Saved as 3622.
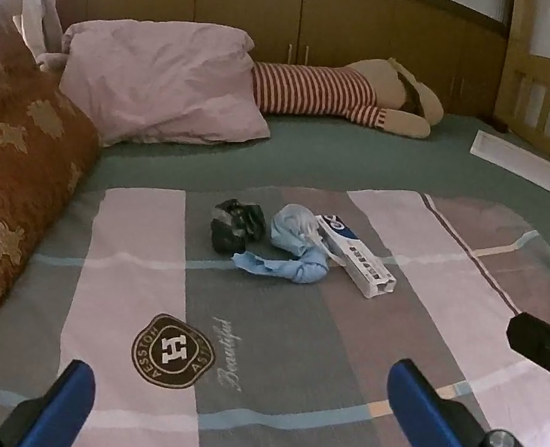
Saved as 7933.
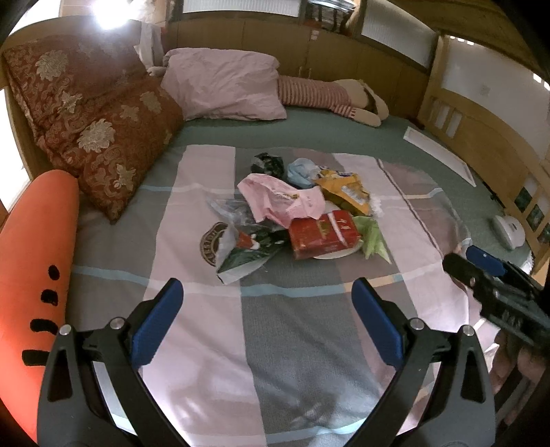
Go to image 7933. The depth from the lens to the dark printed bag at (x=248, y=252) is 25 cm.
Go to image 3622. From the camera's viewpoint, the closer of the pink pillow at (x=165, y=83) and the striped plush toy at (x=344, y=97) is the pink pillow.
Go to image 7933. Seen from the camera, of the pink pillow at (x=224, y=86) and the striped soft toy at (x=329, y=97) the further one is the striped soft toy.
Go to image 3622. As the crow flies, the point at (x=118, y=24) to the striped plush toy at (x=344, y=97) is 66 cm.
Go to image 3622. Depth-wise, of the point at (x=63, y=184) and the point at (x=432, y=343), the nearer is the point at (x=432, y=343).
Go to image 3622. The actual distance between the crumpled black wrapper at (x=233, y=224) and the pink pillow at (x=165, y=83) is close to 49 cm.
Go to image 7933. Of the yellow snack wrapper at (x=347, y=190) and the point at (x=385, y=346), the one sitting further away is the yellow snack wrapper at (x=347, y=190).
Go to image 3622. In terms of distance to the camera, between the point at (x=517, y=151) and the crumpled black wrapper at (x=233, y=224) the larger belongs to the point at (x=517, y=151).
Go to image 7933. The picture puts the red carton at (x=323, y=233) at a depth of 28 cm.
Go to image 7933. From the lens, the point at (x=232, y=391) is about 17 cm away.
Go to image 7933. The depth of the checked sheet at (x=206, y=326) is 22 cm.
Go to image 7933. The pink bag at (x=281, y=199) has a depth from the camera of 30 cm.
